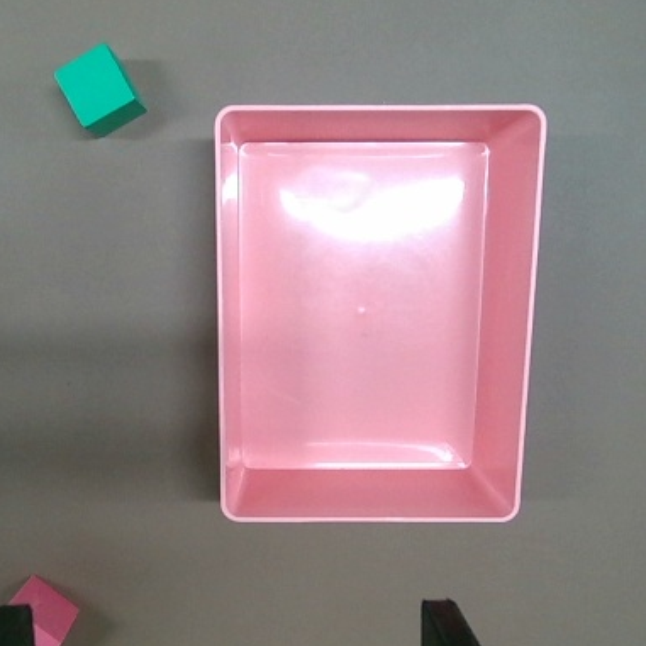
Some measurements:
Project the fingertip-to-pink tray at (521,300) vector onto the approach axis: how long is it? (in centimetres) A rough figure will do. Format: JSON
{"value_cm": 36}
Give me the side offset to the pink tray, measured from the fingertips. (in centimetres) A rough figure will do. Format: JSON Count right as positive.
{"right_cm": 21}
